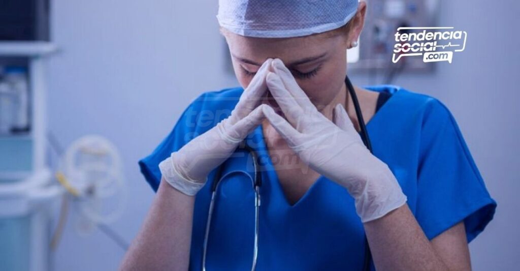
The direct distance between the latex glove at <331, 148> and the scrub top at <326, 202> works out to 0.10 m.
The camera is separated from the latex glove at <331, 148> by 0.99 m.
The camera sees the point at <334, 79> at a depth of 1.04 m.
The sleeve at <449, 178> and the point at <334, 79> are 0.19 m apart.
The range from the camera to the scrub top at <326, 202> is 1.06 m.
In this image, the depth of the sleeve at <449, 178> is roughly 1.05 m.
